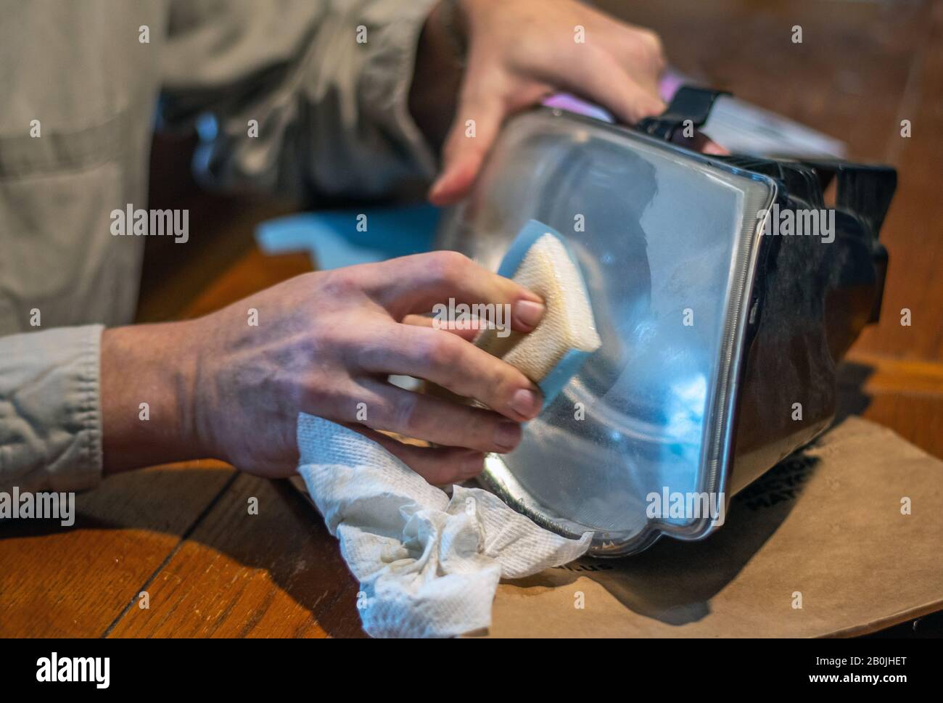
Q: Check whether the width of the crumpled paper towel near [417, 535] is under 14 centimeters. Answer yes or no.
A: Yes
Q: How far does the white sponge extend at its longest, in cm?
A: Around 7.5 centimeters
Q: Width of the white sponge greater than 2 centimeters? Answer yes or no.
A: Yes
